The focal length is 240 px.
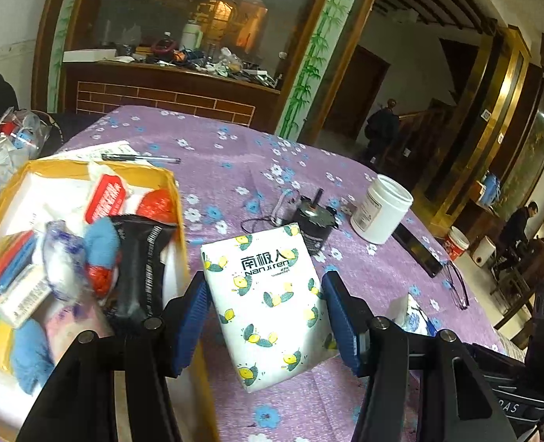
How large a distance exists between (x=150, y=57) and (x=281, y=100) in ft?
2.365

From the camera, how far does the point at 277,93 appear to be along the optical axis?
110.5cm

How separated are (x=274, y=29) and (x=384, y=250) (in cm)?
123.1

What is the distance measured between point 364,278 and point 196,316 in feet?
0.987

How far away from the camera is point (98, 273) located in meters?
0.156

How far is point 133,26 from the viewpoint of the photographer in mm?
815

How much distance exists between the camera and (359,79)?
4.015 m

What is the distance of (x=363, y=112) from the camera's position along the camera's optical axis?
14.577 feet

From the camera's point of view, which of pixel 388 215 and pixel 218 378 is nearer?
pixel 218 378

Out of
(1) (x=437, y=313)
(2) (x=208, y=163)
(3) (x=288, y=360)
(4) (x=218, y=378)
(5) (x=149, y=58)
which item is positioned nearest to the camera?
(3) (x=288, y=360)

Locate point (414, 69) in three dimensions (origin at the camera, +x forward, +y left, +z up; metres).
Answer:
(3.568, -2.938, 3.044)

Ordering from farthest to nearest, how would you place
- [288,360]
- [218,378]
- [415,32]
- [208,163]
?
[415,32], [208,163], [218,378], [288,360]

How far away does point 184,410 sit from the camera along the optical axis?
0.426 ft

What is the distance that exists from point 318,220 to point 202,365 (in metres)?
0.231

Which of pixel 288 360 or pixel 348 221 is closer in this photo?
pixel 288 360

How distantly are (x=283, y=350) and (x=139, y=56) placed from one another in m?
1.360

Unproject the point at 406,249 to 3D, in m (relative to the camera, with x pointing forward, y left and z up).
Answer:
(0.449, -0.283, -0.062)

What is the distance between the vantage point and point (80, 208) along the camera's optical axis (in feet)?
0.597

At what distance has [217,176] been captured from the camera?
41.7 centimetres

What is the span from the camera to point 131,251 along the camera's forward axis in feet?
0.584

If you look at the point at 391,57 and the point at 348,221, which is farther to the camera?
the point at 391,57

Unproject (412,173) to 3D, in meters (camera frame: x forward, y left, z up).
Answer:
(2.832, -1.905, 0.627)

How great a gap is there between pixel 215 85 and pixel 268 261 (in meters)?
1.125
